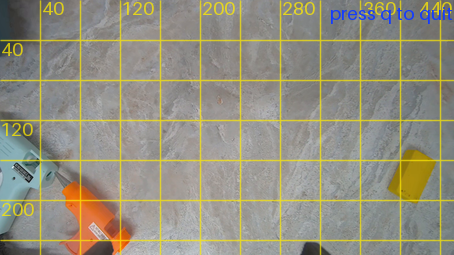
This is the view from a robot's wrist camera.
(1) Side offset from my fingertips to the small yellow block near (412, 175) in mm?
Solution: Right 272 mm
